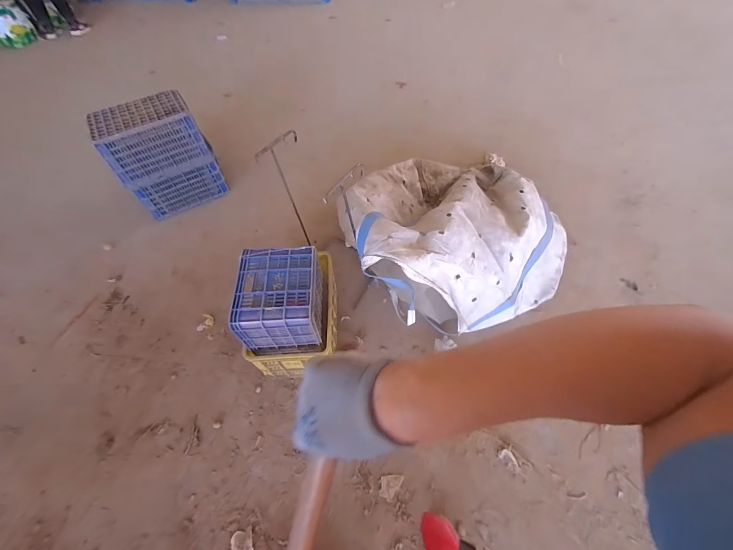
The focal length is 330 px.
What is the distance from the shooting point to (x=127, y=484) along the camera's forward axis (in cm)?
131.7

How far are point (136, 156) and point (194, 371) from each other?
1.153 meters

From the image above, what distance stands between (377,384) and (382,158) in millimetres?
2557

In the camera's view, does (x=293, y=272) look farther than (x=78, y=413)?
No

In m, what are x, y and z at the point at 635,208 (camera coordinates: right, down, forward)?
(1.720, -0.423, 2.082)

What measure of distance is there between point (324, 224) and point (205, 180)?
0.809m

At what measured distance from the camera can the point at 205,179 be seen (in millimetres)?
2062

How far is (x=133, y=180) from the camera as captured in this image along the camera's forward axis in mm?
1771

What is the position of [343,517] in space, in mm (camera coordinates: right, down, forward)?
(-86, 916, 1232)

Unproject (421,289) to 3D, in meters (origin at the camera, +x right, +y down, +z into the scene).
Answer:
(0.270, 0.070, 1.601)

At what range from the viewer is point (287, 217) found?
219.1cm

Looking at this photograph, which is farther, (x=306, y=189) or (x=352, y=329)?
(x=306, y=189)

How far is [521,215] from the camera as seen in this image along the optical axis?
1443 mm

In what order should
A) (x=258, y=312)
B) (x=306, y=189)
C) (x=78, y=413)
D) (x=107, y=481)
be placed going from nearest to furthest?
(x=258, y=312)
(x=107, y=481)
(x=78, y=413)
(x=306, y=189)

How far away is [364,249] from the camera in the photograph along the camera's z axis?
4.423 feet

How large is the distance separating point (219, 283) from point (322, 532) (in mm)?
1322

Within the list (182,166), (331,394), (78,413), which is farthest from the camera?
(182,166)

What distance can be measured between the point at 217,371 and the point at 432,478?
1090 mm

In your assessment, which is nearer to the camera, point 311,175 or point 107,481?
point 107,481

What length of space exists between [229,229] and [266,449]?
1.211m

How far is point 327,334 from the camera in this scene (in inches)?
53.69

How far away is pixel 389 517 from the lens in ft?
4.093

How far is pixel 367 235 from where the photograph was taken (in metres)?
1.367
